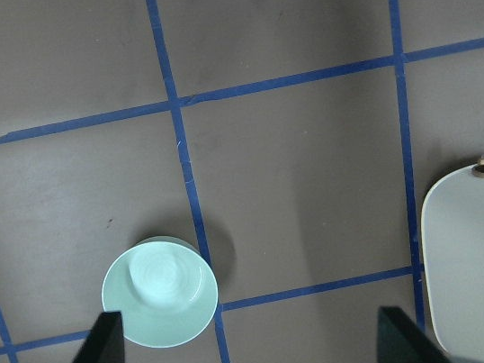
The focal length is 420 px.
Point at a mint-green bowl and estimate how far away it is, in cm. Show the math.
Pixel: (162, 285)
Endpoints: (127, 250), (194, 337)
Size in the image = sqrt((194 - 127)**2 + (337 - 250)**2) = 110 px
Actual size ~ 11.5 cm
Distance = focal length * actual size / size in the image = 420 * 11.5 / 110 = 43.9 cm
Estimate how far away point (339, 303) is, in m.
0.49
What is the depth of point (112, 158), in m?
0.44
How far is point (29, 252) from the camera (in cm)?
45.9
